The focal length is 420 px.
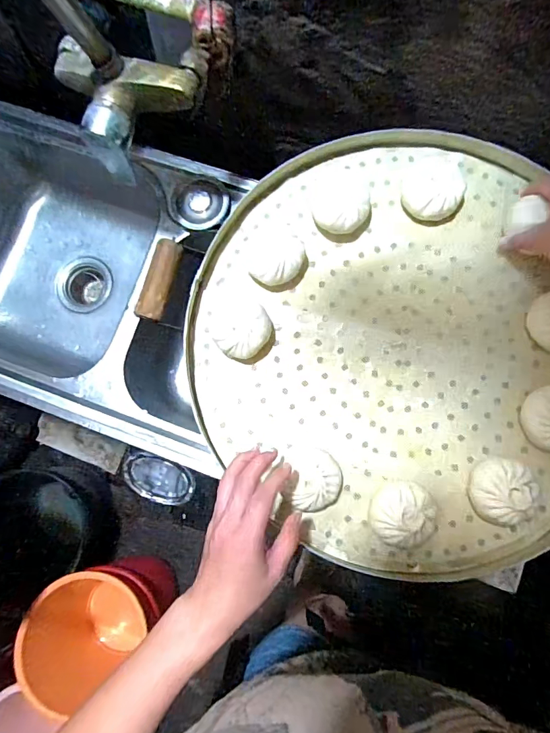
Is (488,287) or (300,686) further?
(488,287)

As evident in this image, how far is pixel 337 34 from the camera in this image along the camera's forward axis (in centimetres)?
45.0

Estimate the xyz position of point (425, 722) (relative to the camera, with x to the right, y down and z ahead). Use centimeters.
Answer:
(9.0, 21.3, 24.8)

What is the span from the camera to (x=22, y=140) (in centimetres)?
72.2

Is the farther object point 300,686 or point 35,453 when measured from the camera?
point 35,453

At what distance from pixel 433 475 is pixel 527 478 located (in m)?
0.090

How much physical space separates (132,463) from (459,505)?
1133 mm

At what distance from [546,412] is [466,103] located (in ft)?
1.164

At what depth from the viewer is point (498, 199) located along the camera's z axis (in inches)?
19.36

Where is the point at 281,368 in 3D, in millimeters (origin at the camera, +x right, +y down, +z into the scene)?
(7, 3, 494)

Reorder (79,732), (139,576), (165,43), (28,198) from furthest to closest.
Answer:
(139,576)
(28,198)
(165,43)
(79,732)

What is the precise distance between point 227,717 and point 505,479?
1.065 feet

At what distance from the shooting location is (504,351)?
476 mm

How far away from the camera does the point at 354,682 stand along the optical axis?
0.284 meters

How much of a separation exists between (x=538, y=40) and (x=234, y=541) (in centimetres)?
55.9

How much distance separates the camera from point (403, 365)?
483 millimetres

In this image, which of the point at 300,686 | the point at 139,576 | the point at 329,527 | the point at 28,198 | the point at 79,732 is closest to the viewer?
the point at 300,686

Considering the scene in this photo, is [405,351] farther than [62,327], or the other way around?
[62,327]

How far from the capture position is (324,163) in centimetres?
50.9

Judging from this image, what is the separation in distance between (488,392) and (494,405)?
0.054 feet

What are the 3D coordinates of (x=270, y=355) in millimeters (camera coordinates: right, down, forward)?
(-6, -13, 496)

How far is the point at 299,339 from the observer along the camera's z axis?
0.497m

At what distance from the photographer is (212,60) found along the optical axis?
43.4 centimetres
